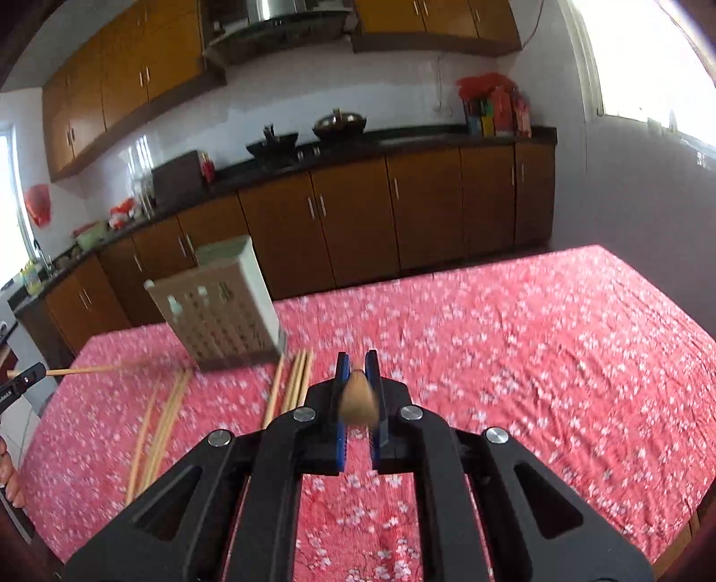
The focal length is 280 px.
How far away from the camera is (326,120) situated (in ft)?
4.309

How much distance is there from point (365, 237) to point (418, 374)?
48.68 inches

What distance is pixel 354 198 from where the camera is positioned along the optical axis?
1334 mm

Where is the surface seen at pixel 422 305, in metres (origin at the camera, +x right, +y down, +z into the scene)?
(0.089, 0.021, 0.374)

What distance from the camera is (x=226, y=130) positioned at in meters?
1.495

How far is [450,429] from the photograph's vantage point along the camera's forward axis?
70 mm

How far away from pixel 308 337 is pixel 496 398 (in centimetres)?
23.9

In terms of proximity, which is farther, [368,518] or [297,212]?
[297,212]

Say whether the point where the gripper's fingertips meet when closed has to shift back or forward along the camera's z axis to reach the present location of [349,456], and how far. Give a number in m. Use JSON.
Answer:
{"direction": "forward", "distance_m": 0.078}

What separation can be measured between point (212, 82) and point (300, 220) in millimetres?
1146

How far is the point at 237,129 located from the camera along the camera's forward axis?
4.935 feet

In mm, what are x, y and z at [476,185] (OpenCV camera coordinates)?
(664, -589, 1366)

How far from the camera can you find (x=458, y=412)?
22.4 cm

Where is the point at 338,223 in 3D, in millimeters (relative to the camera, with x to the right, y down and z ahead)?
(-100, -346, 1391)

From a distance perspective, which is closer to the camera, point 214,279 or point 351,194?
point 214,279

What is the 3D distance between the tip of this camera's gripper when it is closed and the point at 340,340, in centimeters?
21.4

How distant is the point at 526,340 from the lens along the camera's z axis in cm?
28.0

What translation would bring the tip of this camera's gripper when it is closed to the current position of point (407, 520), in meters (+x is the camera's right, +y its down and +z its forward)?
(0.035, 0.133, 0.020)

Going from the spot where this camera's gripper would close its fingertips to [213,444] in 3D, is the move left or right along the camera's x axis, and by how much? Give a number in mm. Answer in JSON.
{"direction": "left", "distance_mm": 42}

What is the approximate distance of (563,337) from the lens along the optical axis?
10.43 inches

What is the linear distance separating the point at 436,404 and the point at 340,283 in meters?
1.359

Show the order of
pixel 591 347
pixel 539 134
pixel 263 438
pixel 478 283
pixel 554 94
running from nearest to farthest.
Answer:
pixel 263 438, pixel 591 347, pixel 478 283, pixel 554 94, pixel 539 134

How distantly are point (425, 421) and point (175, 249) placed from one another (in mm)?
1633

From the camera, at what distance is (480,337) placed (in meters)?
0.302

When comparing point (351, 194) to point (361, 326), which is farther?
point (351, 194)

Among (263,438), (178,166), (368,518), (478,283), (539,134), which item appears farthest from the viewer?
(178,166)

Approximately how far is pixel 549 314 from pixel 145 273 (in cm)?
187.7
